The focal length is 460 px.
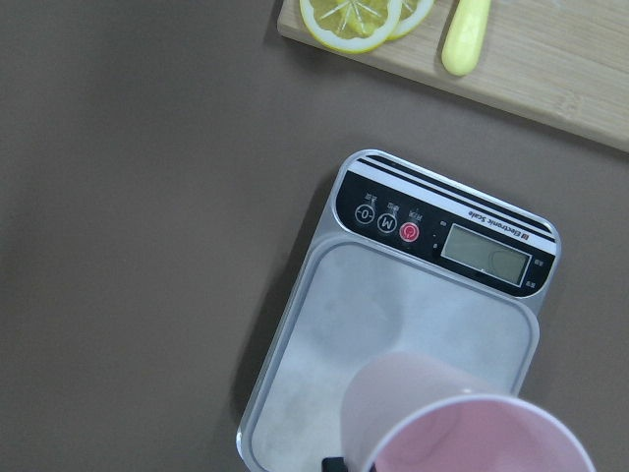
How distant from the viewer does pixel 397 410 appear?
163 millimetres

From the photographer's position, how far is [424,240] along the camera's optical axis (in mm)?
276

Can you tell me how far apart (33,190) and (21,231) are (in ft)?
0.087

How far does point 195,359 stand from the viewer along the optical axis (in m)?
0.290

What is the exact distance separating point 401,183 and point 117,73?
0.607ft

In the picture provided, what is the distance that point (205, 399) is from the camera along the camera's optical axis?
29.2cm

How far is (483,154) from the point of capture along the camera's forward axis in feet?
0.979

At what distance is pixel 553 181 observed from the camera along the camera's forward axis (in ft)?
0.994

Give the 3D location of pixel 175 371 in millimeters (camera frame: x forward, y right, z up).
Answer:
(289, -88, -84)

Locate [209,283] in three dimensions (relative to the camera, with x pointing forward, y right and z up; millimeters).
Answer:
(289, -66, -28)

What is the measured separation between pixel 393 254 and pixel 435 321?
0.150ft

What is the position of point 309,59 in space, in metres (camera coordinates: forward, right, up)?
(0.287, -0.004, 0.112)

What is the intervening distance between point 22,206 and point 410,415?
0.256 meters

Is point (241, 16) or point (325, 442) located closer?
point (325, 442)

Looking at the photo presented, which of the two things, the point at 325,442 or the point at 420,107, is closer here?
the point at 325,442

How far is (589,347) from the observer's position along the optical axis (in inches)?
12.24

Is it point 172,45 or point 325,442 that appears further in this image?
point 172,45

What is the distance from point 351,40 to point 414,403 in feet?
0.662

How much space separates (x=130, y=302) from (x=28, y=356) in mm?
70

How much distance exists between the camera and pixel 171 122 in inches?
11.11

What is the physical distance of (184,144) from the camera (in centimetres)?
28.4
